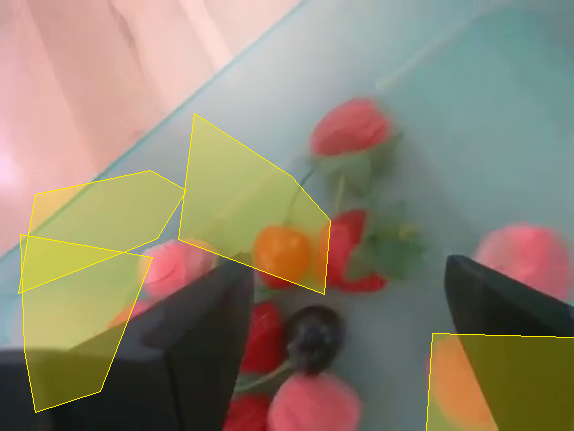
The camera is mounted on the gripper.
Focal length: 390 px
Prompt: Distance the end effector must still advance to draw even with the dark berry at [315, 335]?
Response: 23 millimetres more.

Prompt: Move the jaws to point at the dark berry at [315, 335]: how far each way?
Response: 12 millimetres left and 37 millimetres down.

